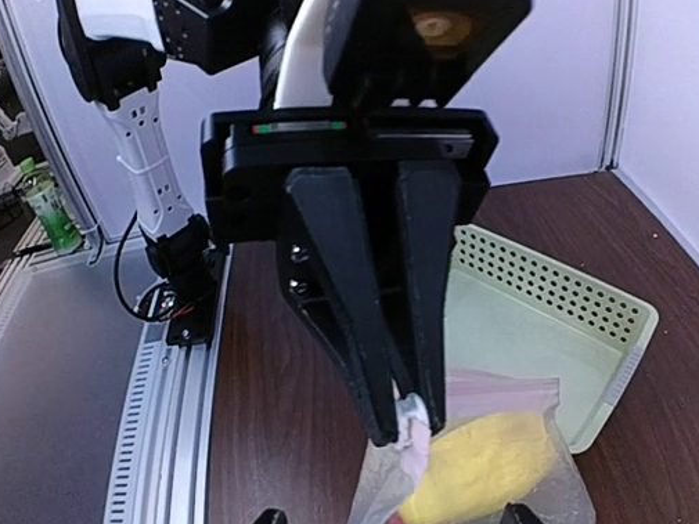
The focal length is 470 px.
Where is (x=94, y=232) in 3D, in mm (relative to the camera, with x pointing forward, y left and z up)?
(825, 496, 60)

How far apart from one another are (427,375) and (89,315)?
72.6cm

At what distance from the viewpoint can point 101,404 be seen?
21.65 inches

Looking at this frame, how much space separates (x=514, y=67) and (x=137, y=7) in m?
0.630

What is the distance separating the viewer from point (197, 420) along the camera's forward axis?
51.4 centimetres

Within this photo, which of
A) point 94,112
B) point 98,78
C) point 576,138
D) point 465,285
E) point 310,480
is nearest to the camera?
point 98,78

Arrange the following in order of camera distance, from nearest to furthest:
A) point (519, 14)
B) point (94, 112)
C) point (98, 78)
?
point (519, 14)
point (98, 78)
point (94, 112)

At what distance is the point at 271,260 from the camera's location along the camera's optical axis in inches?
28.48

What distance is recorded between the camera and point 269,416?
0.508 meters

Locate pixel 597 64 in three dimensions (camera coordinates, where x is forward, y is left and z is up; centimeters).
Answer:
(71.0, -43.6, 36.2)

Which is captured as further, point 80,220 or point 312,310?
point 80,220

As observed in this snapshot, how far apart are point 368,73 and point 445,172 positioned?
0.151 feet

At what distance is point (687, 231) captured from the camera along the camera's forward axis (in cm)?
62.0

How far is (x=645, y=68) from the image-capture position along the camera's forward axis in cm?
64.5

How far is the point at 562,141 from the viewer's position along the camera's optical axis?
0.784 m

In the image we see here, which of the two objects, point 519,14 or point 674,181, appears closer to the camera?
point 519,14

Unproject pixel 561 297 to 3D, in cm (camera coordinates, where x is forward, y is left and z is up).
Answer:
(51.9, -25.1, -4.2)

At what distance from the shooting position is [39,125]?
67.3cm

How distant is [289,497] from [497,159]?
647 mm

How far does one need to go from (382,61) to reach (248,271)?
636mm

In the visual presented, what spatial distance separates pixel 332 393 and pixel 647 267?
1.547 feet

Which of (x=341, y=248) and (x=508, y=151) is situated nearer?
(x=341, y=248)

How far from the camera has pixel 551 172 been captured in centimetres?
81.9
